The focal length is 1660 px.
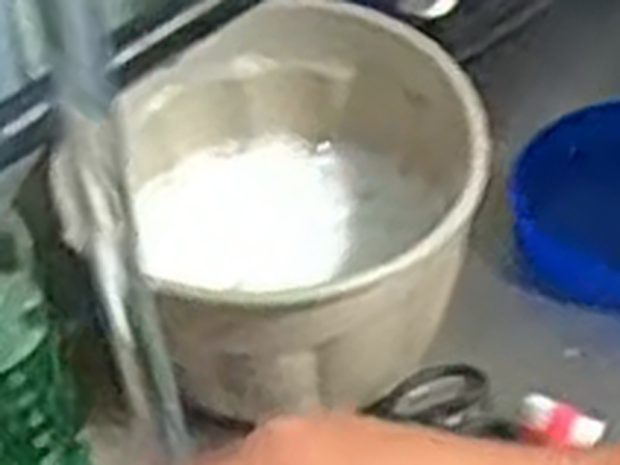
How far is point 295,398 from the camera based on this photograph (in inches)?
25.82

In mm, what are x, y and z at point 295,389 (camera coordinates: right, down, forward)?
(-6, 62, 652)

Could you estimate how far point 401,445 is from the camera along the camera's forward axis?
0.403 meters

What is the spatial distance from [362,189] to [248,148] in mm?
65

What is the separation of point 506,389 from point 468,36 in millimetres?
275

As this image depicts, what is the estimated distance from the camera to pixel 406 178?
28.50 inches

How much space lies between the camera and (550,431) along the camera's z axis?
25.76 inches

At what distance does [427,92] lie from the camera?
0.705m

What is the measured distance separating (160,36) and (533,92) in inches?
11.89

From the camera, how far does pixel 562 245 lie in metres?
0.721

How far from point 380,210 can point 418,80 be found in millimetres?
58

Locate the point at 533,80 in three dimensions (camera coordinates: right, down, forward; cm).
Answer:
(12.5, -8.5, 92.9)

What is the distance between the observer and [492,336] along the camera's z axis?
710 mm

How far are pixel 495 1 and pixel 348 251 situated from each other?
25.5 centimetres

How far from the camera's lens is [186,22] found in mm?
698

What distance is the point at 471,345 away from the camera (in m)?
0.707

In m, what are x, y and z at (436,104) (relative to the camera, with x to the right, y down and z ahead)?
(0.054, -0.054, 0.706)
